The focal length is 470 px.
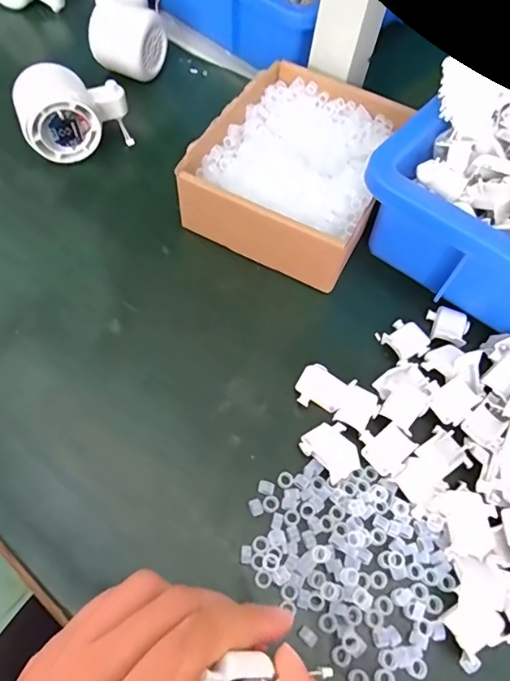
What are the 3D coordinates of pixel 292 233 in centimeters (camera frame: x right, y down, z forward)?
(2.7, -7.6, 33.9)

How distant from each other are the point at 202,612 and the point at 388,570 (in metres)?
0.125

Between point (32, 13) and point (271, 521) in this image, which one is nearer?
point (271, 521)

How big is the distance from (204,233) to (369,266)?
0.129m

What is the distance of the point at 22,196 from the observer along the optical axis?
39.3cm

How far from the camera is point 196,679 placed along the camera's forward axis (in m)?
0.161

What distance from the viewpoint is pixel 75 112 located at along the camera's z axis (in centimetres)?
36.8

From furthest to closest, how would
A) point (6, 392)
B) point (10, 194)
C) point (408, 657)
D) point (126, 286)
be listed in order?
point (10, 194)
point (126, 286)
point (6, 392)
point (408, 657)

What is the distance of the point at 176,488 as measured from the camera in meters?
0.272

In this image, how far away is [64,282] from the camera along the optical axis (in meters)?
0.342

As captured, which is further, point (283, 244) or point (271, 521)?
point (283, 244)

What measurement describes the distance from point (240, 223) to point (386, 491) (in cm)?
20.7

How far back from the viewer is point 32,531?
24.9 cm

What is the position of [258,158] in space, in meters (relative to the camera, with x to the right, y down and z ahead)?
(0.003, -0.143, 0.370)

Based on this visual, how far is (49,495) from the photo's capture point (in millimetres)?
259

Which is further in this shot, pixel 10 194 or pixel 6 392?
pixel 10 194

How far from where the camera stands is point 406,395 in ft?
0.996

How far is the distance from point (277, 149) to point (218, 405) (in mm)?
213

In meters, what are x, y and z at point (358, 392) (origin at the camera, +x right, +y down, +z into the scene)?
(0.067, 0.034, 0.306)

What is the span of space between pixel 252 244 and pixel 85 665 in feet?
0.888

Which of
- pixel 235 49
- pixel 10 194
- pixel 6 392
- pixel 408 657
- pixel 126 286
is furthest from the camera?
pixel 235 49

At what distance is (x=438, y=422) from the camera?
0.298m

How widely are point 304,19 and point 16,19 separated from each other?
329 millimetres
